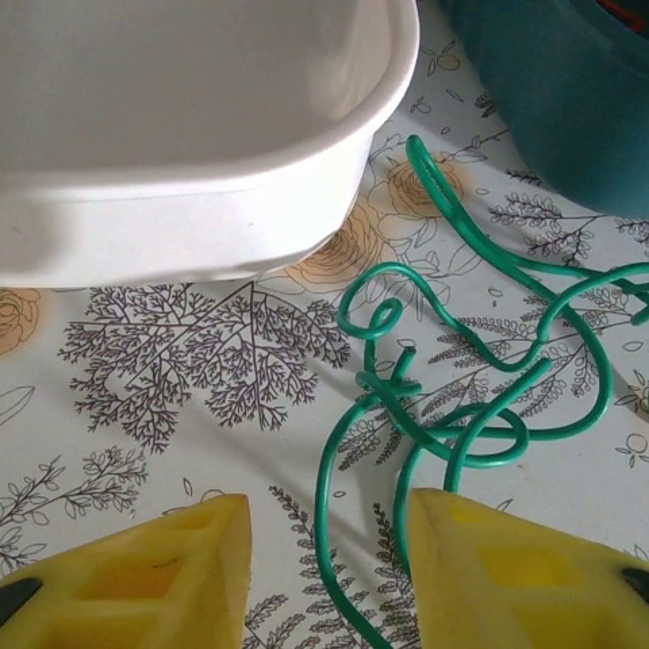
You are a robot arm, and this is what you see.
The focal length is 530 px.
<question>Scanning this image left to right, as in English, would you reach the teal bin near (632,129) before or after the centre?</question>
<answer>after</answer>
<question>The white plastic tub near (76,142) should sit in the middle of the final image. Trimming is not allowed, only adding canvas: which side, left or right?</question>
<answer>left</answer>
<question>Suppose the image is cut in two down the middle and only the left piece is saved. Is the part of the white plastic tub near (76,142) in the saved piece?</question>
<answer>yes</answer>
